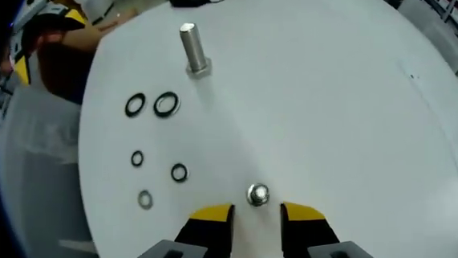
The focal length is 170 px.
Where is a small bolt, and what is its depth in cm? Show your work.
Pixel: (258, 194)
Opposite edges: (247, 194), (269, 194)
Size in pixels = 269 − 247 = 22 px
True size ≈ 1.9 cm
Distance from the camera = focal length × true size ÷ size in pixels = 170 × 1.9 ÷ 22 = 14.7 cm
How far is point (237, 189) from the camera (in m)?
0.144
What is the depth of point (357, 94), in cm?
19.0
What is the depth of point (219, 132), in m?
0.167
